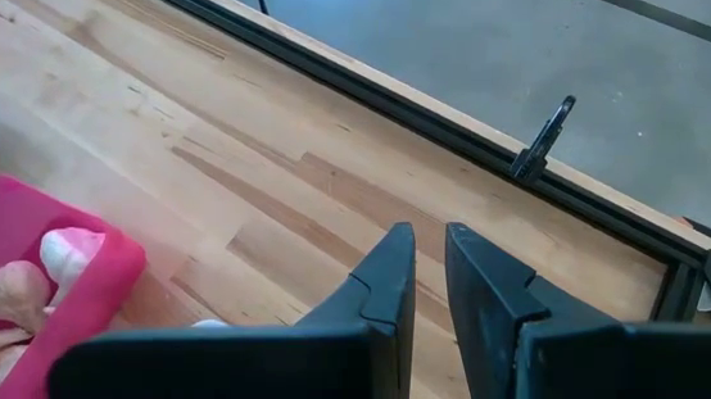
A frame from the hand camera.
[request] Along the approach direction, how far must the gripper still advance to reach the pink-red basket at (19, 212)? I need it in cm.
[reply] 21.2 centimetres
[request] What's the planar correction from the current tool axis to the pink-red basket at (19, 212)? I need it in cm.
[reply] Left: 32.5 centimetres; down: 9.9 centimetres
